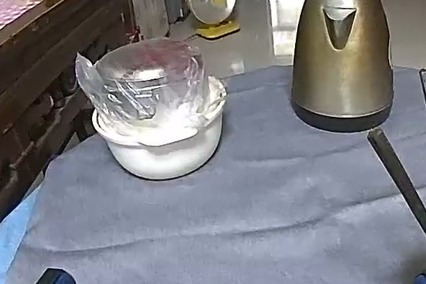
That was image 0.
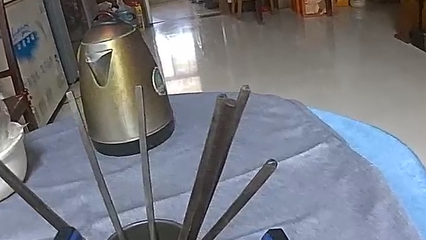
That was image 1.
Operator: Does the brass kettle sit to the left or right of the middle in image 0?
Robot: Right.
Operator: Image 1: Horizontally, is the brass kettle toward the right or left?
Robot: Left.
